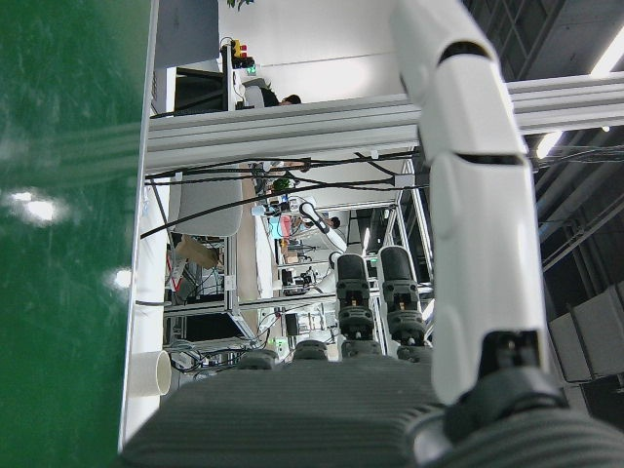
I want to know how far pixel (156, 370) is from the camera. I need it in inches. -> 33.2
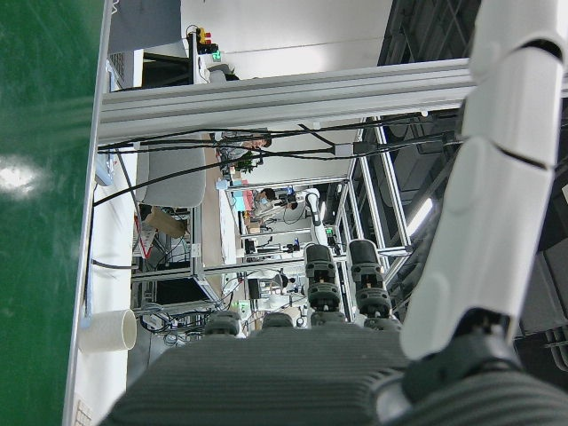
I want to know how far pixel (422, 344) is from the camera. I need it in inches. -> 3.2
